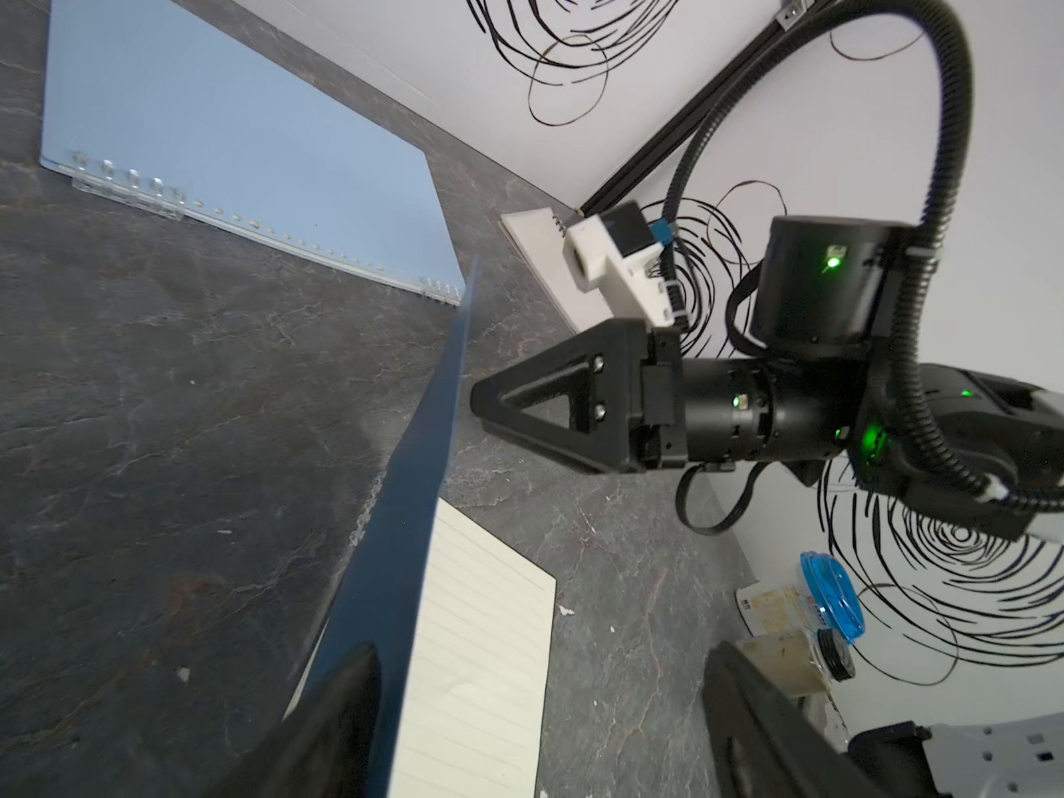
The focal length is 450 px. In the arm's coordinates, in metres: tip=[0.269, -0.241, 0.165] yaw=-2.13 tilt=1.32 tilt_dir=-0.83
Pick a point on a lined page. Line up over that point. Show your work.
Lined page: pixel (468, 743)
Spot straight below the gripper: (260, 739)
Gap right in the image ≈ 0.103 m
Gap up in the image ≈ 0.007 m
Image right, in the arm's axes = (cos(yaw), sin(yaw)) = (cos(-2.13), sin(-2.13)) = (-0.531, -0.848)
Image up, in the arm's axes = (-sin(yaw), cos(yaw)) = (0.848, -0.531)
Move = gap right * image right + gap up * image up = 0.103 * (-0.531, -0.848) + 0.007 * (0.848, -0.531) = (-0.049, -0.091) m
Target = tip + move = (0.269, -0.241) + (-0.049, -0.091) = (0.220, -0.332) m
Length of the move = sqrt((-0.049)^2 + (-0.091)^2) = 0.103 m
Lined up before the move (within 0.02 m)? 0.103 >= 0.02, so no
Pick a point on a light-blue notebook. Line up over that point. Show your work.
Light-blue notebook: pixel (185, 128)
Spot straight below the gripper: (260, 739)
Gap right in the image ≈ -0.158 m
Gap up in the image ≈ 0.275 m
Image right, in the arm's axes = (cos(yaw), sin(yaw)) = (cos(-2.13), sin(-2.13)) = (-0.531, -0.848)
Image up, in the arm's axes = (-sin(yaw), cos(yaw)) = (0.848, -0.531)
Move = gap right * image right + gap up * image up = -0.158 * (-0.531, -0.848) + 0.275 * (0.848, -0.531) = (0.317, -0.012) m
Target = tip + move = (0.269, -0.241) + (0.317, -0.012) = (0.586, -0.253) m
Length of the move = sqrt(0.317^2 + (-0.012)^2) = 0.317 m
Lined up before the move (within 0.02 m)? 0.317 >= 0.02, so no
